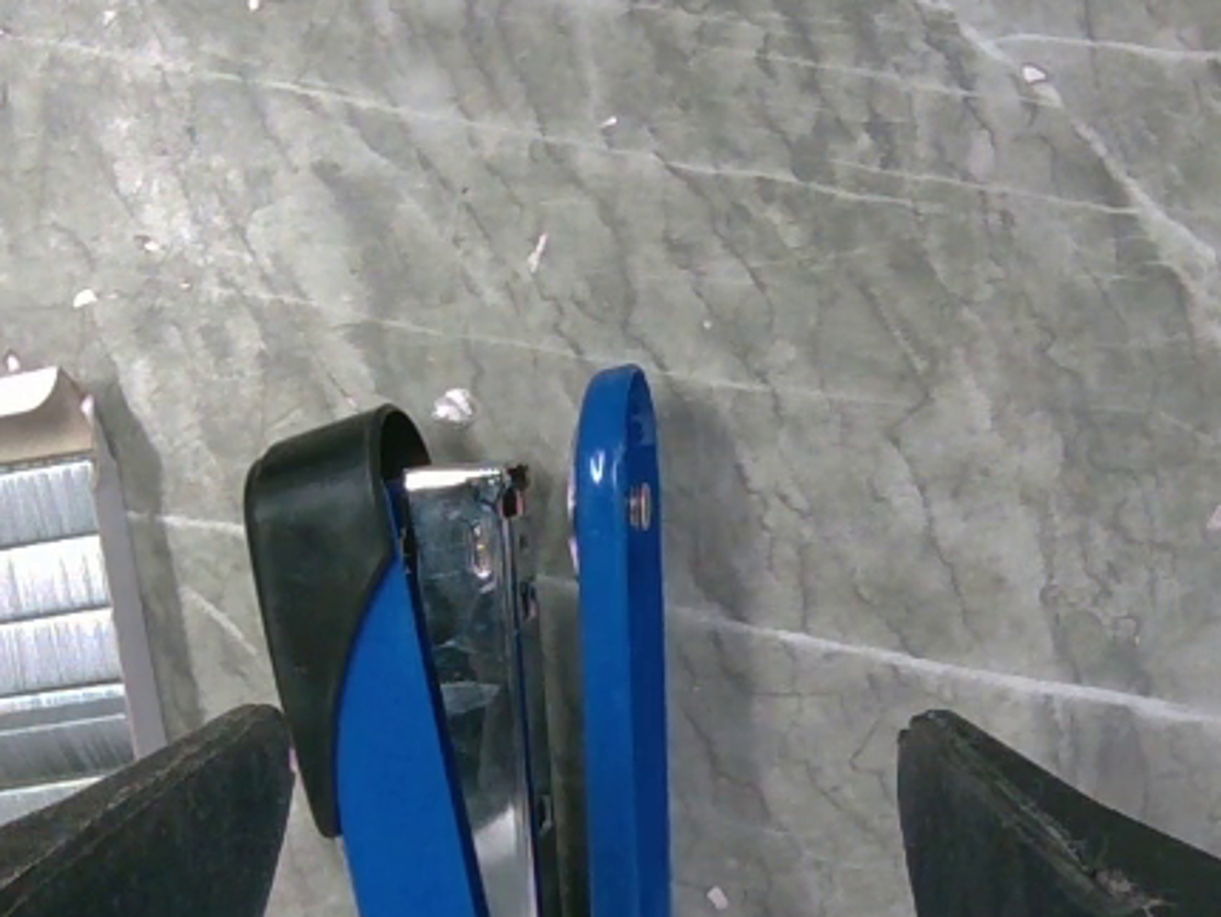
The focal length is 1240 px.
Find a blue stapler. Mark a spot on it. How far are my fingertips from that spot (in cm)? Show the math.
Where the fingertips would meet: at (590, 739), depth ≈ 14.9 cm
Blue stapler: at (512, 890), depth ≈ 19.7 cm
Forward = object depth − fingertip depth = 19.7 − 14.9 = 4.8 cm
Right of the fingertips ≈ -1.4 cm
Down from the fingertips ≈ 3.0 cm
Total distance = √(forward² + right² + down²) = √(4.8² + (-1.4)² + 3.0²) = 5.8 cm
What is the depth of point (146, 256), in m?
0.214
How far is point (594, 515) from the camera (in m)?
0.179
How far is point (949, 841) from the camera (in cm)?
12.4
